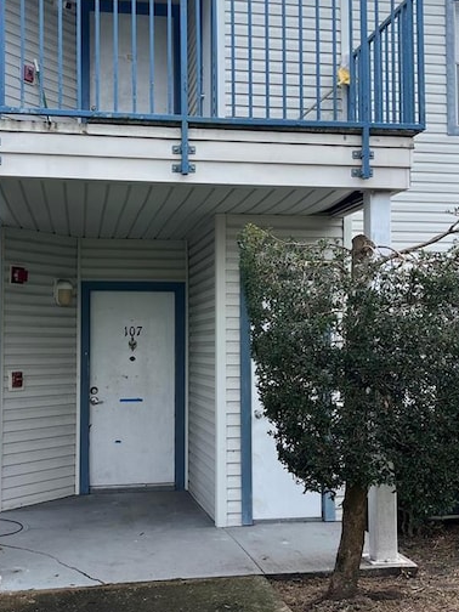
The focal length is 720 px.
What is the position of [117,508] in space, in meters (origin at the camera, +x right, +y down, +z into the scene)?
(-1.09, 1.96, 7.01)

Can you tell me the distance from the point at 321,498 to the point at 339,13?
4.75 metres

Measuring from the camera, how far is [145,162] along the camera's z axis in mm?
4878

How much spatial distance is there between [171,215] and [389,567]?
339cm

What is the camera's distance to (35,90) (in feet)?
23.4

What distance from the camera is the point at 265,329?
14.3ft

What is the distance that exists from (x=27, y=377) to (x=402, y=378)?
169 inches

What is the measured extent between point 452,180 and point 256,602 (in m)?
5.05

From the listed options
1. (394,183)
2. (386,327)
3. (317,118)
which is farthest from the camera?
(317,118)

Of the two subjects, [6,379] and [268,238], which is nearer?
[268,238]

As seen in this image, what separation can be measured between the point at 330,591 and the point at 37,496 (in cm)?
370

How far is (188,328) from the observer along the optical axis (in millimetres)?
7926

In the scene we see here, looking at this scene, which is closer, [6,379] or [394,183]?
[394,183]

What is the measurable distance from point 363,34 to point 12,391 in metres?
4.57

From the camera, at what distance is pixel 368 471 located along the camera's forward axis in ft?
14.0

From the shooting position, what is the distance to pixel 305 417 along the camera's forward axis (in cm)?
431

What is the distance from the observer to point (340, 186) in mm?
5228

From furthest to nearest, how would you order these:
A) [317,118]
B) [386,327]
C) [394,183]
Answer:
[317,118] → [394,183] → [386,327]

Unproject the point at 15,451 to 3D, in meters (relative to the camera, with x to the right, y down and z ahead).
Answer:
(-2.10, 1.42, 7.06)

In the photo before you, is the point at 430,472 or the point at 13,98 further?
the point at 13,98

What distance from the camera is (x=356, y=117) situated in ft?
18.1

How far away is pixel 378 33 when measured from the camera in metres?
5.32

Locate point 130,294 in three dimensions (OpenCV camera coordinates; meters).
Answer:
(-1.10, -0.13, 7.97)
